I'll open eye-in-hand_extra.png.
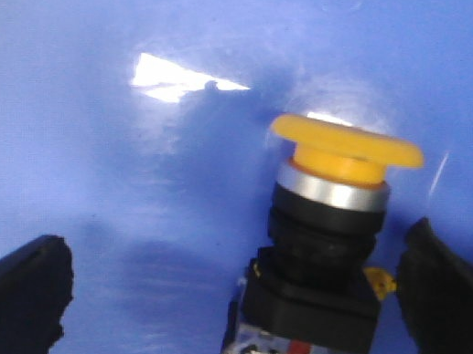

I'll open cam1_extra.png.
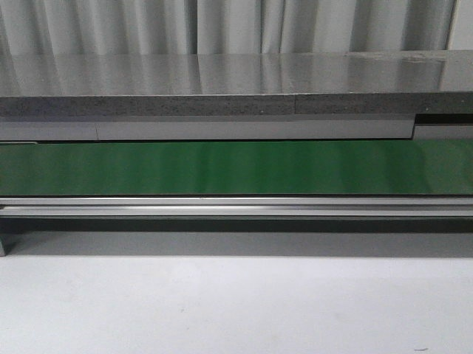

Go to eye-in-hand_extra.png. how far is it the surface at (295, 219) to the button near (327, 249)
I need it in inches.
0.4 inches
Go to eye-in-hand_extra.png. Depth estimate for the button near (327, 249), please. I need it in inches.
4.3 inches
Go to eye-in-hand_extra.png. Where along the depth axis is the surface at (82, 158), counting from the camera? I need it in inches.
5.4 inches
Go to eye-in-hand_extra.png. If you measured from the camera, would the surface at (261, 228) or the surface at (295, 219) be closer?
the surface at (295, 219)
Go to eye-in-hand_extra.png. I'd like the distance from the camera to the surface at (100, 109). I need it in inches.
5.4 inches
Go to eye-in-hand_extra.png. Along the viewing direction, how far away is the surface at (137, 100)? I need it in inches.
5.3 inches
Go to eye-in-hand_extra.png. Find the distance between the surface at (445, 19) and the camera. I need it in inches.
5.0 inches
